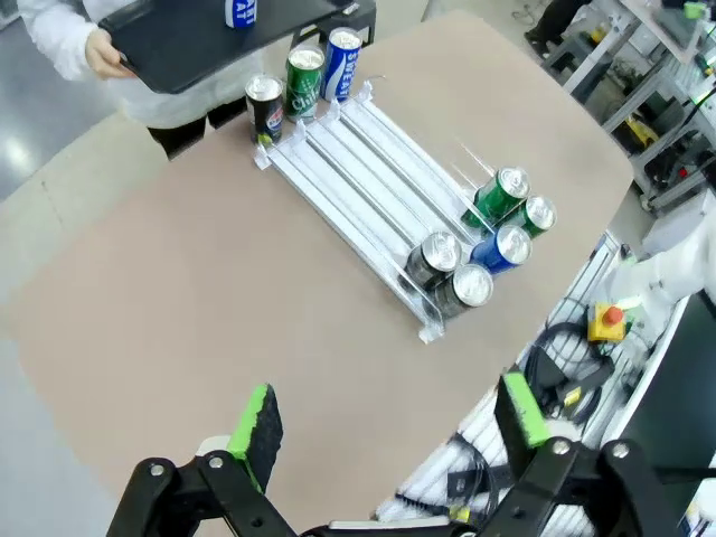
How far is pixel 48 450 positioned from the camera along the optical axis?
44.83 inches

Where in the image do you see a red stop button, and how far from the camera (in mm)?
(609,322), 722 mm

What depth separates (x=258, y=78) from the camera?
19.86 inches

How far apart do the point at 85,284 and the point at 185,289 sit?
0.161 metres

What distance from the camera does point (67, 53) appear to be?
384mm

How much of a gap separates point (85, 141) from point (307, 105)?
151.5 cm

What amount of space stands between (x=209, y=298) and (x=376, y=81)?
492mm

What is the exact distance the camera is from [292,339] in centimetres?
53.8

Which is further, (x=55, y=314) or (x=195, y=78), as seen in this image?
(x=55, y=314)

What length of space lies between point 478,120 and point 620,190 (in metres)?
0.364

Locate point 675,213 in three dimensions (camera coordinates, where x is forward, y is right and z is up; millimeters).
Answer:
(1743, 1713, 410)

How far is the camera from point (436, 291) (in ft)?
1.701

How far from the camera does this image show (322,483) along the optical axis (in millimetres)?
496

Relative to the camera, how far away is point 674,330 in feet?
2.588

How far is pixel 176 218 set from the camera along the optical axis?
1.796 feet

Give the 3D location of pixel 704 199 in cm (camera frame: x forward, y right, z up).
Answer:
(150.5, 173.0, 44.7)

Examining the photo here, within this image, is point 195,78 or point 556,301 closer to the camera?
point 195,78
